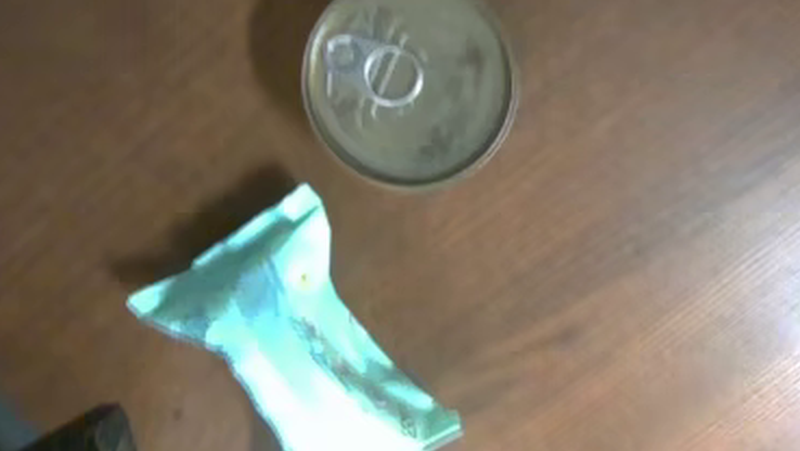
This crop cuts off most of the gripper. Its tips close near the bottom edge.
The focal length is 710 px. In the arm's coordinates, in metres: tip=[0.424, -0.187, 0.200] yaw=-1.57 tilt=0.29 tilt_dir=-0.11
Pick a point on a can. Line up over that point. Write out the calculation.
Can: at (410, 79)
Going straight down, the gripper lands at: (481, 200)
Error right in the image ~ -0.025 m
Error up in the image ~ 0.050 m
Image right, in the arm's axes = (cos(yaw), sin(yaw)) = (cos(-1.57), sin(-1.57)) = (0.001, -1.000)
Image up, in the arm's axes = (-sin(yaw), cos(yaw)) = (1.000, 0.001)
Move = error right * image right + error up * image up = -0.025 * (0.001, -1.000) + 0.050 * (1.000, 0.001) = (0.050, 0.025) m
New position = tip + move = (0.424, -0.187) + (0.050, 0.025) = (0.474, -0.162) m
Length of the move = sqrt(0.050**2 + 0.025**2) = 0.056 m
Lined up before moving (within 0.02 m)? 0.056 >= 0.02, so no
